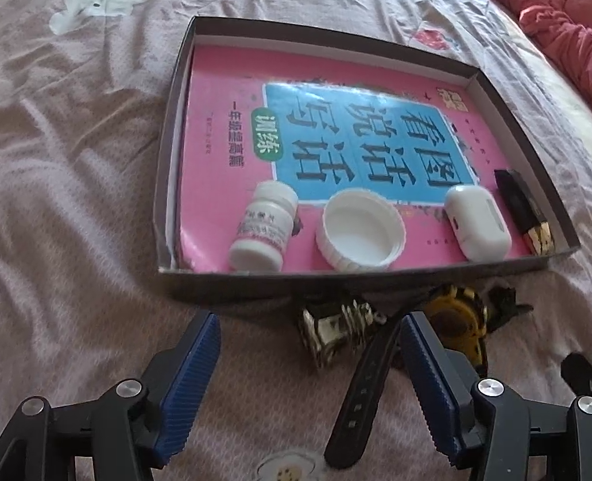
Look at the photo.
Am I right that the grey shallow box seen at (227, 276) is closer to the camera than the white lid seen at (359, 228), or not? Reply YES or NO.
=> YES
If I'm looking through this camera, how far away is the black strap seen at (366, 388)?
=> 13.5 cm
How distant is the spot at (457, 326) from the grey shallow box seen at (227, 276)?
=> 13.7 cm
Looking at this photo, what's the depth of the white pill bottle seen at (263, 227)?
=> 16.9 cm
